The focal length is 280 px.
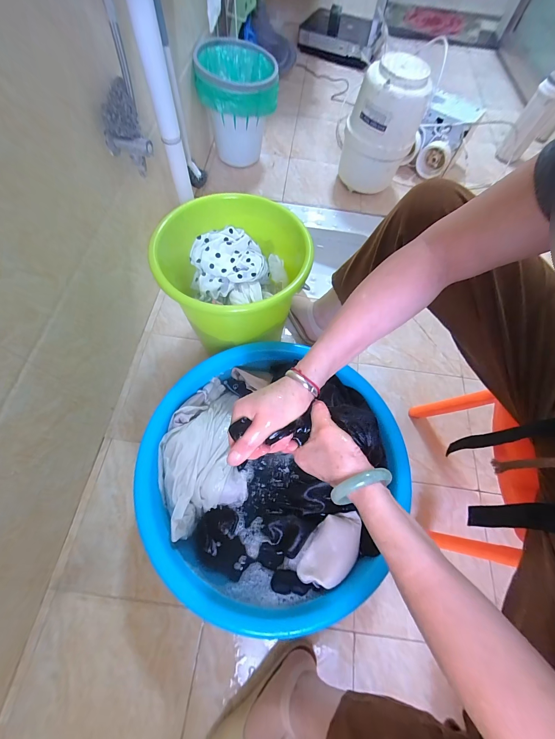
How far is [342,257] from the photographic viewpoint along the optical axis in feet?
3.657

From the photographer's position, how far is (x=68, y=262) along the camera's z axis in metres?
0.499

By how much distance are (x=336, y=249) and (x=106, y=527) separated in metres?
1.115

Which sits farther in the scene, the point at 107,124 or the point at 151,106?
the point at 151,106

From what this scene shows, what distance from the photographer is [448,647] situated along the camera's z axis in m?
0.204

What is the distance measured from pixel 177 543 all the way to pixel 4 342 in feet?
1.357

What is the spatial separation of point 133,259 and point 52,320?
0.954ft

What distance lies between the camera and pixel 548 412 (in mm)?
380

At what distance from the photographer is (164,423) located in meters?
0.565

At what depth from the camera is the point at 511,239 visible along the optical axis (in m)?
0.255

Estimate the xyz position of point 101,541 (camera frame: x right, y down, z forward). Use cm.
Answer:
(-37.6, 36.9, 60.9)

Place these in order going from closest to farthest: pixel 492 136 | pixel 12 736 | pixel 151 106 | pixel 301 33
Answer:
1. pixel 12 736
2. pixel 151 106
3. pixel 492 136
4. pixel 301 33

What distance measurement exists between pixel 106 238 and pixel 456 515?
3.253 ft

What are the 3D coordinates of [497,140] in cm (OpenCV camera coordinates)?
(100.5, -104.6, 130.0)

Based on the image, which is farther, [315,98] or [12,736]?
[315,98]

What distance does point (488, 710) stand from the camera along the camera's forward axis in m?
0.181

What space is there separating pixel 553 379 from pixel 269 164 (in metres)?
1.181

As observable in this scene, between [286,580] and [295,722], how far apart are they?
0.184 meters

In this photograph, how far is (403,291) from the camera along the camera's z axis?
1.049 ft

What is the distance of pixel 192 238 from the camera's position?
0.654 meters

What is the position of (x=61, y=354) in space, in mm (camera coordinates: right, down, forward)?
(-394, -27, 520)

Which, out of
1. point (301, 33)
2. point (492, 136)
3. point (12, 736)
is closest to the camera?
point (12, 736)

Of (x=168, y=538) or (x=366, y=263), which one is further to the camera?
(x=366, y=263)
